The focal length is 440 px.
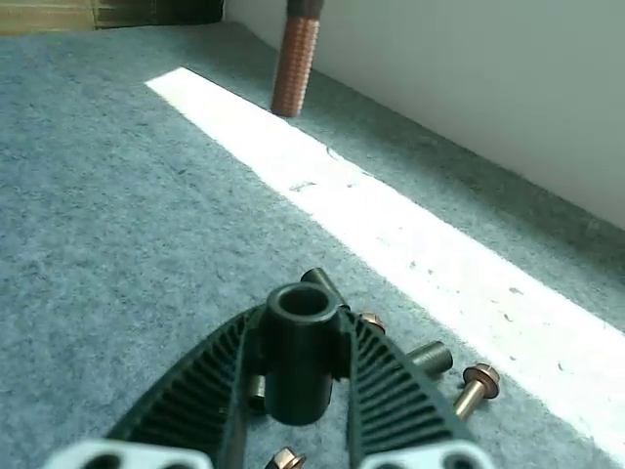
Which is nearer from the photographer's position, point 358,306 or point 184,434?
point 184,434

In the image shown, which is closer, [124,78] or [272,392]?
[272,392]

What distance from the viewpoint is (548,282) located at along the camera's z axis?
1.095ft

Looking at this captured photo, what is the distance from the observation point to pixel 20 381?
0.21 metres

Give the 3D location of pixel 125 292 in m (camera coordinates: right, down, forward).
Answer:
(-0.116, 0.034, 0.259)

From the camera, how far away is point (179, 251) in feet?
0.96

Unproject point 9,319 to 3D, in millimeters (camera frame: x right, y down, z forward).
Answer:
(-166, 44, 233)

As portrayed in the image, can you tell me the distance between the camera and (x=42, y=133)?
372 millimetres

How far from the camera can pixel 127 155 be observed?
36.8 cm

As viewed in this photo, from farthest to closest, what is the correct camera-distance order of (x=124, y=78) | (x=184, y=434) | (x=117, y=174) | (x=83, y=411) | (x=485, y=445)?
(x=124, y=78) → (x=117, y=174) → (x=485, y=445) → (x=83, y=411) → (x=184, y=434)

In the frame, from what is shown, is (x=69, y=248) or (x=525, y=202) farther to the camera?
(x=525, y=202)

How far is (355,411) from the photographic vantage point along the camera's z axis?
8.7cm

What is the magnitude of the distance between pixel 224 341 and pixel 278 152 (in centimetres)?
32.5

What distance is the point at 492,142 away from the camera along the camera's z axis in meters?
0.47

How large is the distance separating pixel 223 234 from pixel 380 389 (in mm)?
238

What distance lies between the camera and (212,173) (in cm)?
36.8

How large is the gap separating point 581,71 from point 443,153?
0.464 ft

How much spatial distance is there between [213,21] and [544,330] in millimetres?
647

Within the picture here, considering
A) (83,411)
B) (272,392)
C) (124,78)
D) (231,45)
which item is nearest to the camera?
(272,392)

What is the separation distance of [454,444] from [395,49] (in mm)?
511

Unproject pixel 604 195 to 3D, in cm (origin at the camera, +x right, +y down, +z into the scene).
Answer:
(26.5, -3.7, 41.7)

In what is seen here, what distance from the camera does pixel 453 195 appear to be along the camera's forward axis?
16.10 inches

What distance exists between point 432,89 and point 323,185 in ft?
0.68
